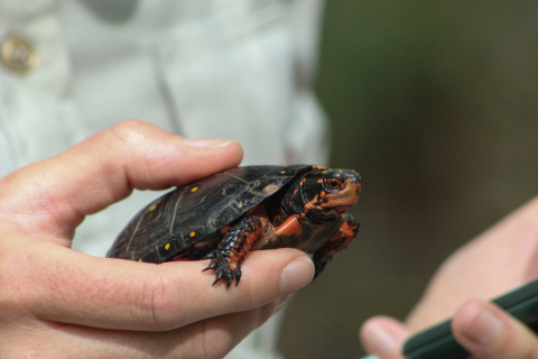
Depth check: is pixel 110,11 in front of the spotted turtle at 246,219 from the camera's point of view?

No

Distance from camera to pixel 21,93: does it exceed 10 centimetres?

Yes

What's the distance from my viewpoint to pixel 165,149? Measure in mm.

About 196 millimetres from the camera.

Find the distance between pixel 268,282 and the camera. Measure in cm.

Somewhere near 16.7 centimetres.

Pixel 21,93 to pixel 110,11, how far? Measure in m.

~0.060 metres

